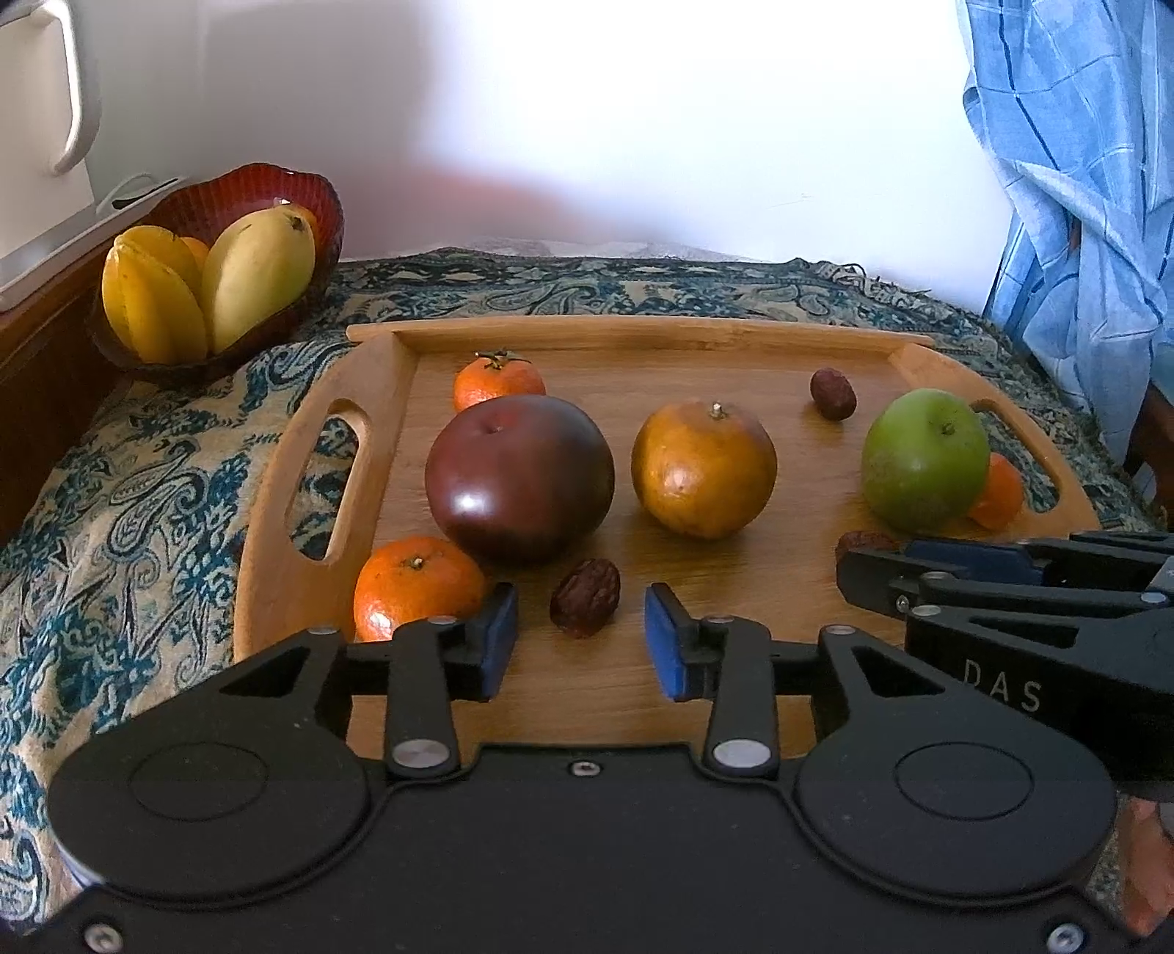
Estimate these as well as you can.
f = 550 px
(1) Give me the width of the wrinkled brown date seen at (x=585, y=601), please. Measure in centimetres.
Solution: 1.9 cm
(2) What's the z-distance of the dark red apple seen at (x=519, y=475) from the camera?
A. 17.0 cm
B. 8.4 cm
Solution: A. 17.0 cm
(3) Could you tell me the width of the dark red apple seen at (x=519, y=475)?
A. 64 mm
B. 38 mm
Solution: A. 64 mm
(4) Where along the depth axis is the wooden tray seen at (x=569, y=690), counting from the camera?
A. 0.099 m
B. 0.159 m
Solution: B. 0.159 m
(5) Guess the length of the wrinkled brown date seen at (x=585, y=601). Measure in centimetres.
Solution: 2.7 cm
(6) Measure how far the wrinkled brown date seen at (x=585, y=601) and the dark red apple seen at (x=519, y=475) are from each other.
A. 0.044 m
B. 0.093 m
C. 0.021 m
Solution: A. 0.044 m
